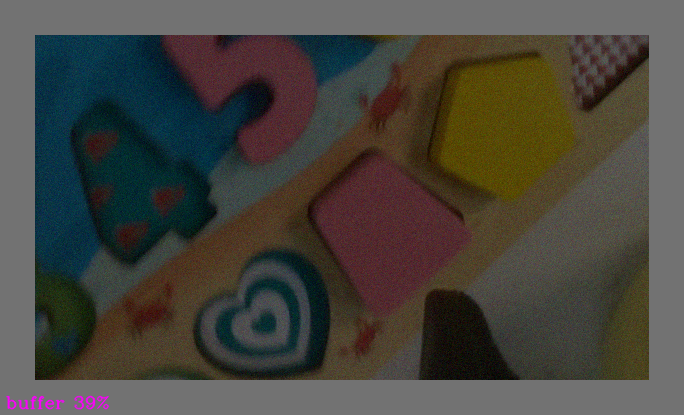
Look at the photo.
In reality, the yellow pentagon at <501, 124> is 4 centimeters wide.
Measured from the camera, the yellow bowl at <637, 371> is 17 centimeters away.
